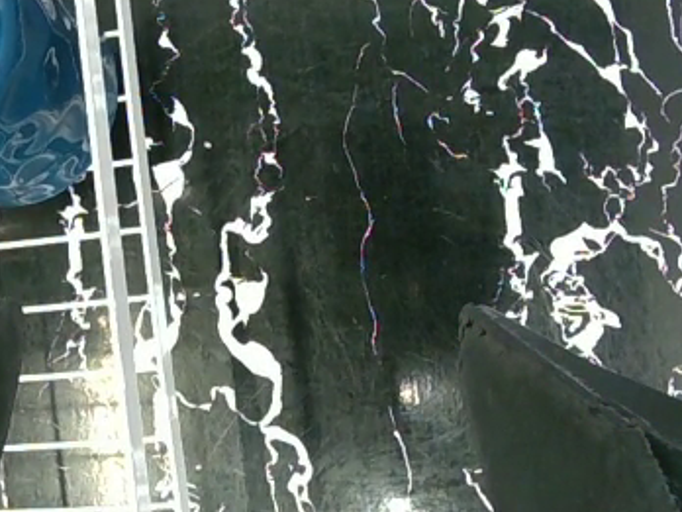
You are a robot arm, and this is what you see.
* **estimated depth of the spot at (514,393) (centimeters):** 12.4
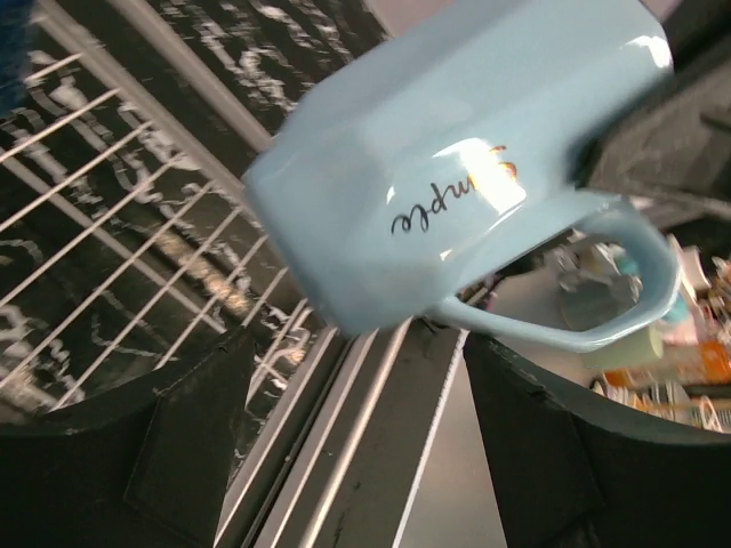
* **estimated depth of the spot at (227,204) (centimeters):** 36.6
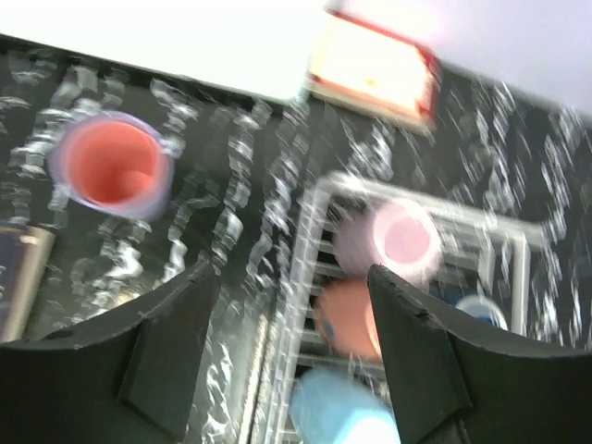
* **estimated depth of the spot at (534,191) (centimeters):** 57.6
